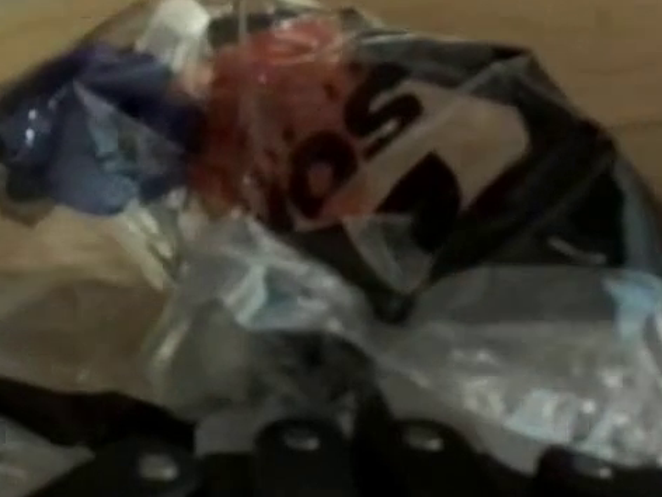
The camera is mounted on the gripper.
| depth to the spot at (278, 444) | 13 centimetres. |
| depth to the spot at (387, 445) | 13 centimetres. |
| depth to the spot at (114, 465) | 12 centimetres. |
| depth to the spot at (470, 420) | 16 centimetres. |
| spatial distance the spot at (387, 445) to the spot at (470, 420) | 3 centimetres. |
